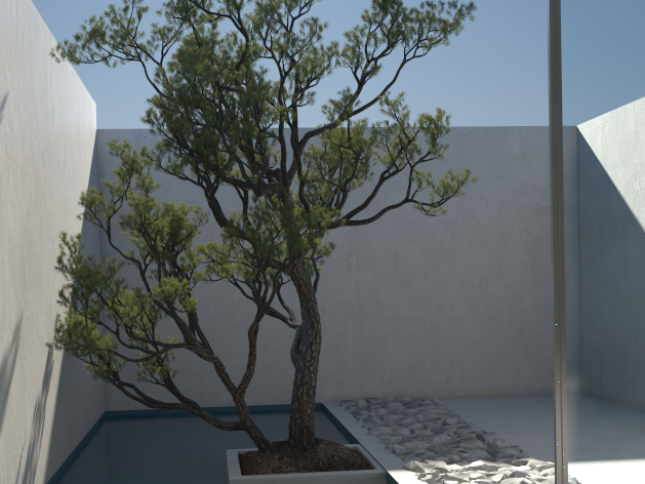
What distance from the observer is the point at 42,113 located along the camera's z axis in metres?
5.93

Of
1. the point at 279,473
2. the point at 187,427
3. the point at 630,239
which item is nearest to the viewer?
the point at 630,239

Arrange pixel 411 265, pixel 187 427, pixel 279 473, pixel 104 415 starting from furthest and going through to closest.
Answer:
pixel 411 265 → pixel 104 415 → pixel 187 427 → pixel 279 473

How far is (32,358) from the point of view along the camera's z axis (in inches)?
207

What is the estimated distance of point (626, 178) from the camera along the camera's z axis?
3337 mm

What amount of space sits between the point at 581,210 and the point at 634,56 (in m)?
0.59

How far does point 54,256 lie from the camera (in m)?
6.18

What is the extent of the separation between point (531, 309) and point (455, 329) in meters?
0.82

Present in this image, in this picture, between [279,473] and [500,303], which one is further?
[500,303]

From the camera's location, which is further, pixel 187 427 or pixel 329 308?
pixel 329 308

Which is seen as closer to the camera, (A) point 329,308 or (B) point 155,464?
(B) point 155,464

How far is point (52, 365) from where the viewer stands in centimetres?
593

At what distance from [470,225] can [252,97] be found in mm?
4840

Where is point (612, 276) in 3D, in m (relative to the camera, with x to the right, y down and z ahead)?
(1.05, 0.13, 3.31)

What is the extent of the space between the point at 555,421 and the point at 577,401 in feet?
0.37

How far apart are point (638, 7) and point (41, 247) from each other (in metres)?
3.83

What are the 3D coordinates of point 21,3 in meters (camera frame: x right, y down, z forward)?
(-1.76, -1.38, 5.36)

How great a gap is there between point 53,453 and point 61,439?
0.30 meters

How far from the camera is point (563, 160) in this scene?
10.9ft

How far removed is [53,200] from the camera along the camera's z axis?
20.5 ft

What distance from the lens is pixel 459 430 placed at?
7.01 metres

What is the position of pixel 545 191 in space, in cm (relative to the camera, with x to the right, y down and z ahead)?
(228, -51, 942)

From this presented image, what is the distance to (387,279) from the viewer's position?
30.1 feet
